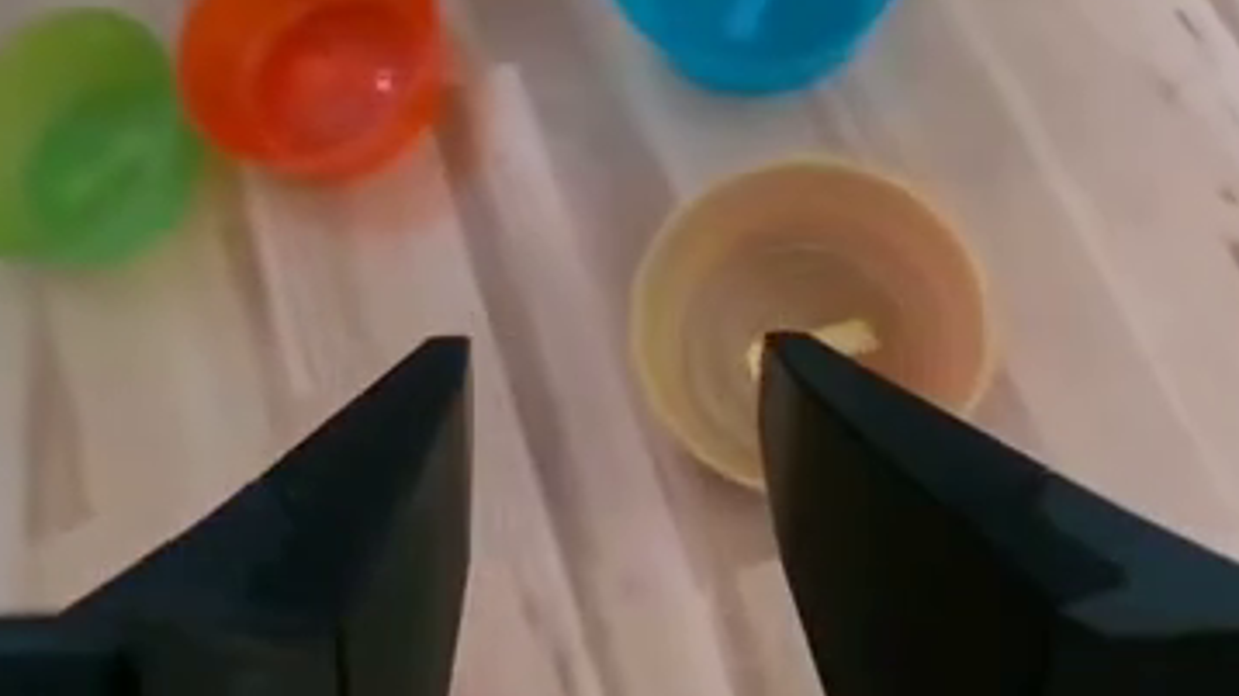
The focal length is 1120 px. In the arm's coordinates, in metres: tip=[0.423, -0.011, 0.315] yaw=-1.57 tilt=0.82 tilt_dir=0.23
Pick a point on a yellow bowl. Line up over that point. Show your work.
Yellow bowl: pixel (815, 251)
Spot straight below the gripper: (769, 617)
Error right in the picture: about 0.030 m
Error up in the picture: about 0.130 m
Picture right, in the arm's axes = (cos(yaw), sin(yaw)) = (cos(-1.57), sin(-1.57)) = (0.001, -1.000)
Picture up, in the arm's axes = (-sin(yaw), cos(yaw)) = (1.000, 0.001)
Move = error right * picture right + error up * picture up = 0.030 * (0.001, -1.000) + 0.130 * (1.000, 0.001) = (0.130, -0.030) m
New position = tip + move = (0.423, -0.011) + (0.130, -0.030) = (0.553, -0.041) m
Distance to move = sqrt(0.130^2 + (-0.030)^2) = 0.133 m
Lined up before the move (within 0.02 m)? 0.133 >= 0.02, so no
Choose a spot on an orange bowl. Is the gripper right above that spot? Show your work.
Orange bowl: pixel (313, 43)
Spot straight below the gripper: (769, 617)
Error right in the picture: about -0.184 m
Error up in the picture: about 0.252 m
Picture right, in the arm's axes = (cos(yaw), sin(yaw)) = (cos(-1.57), sin(-1.57)) = (0.001, -1.000)
Picture up, in the arm's axes = (-sin(yaw), cos(yaw)) = (1.000, 0.001)
Move = error right * picture right + error up * picture up = -0.184 * (0.001, -1.000) + 0.252 * (1.000, 0.001) = (0.252, 0.184) m
New position = tip + move = (0.423, -0.011) + (0.252, 0.184) = (0.675, 0.173) m
Distance to move = sqrt(0.252^2 + 0.184^2) = 0.312 m
Lined up (within 0.02 m)? 0.312 >= 0.02, so no
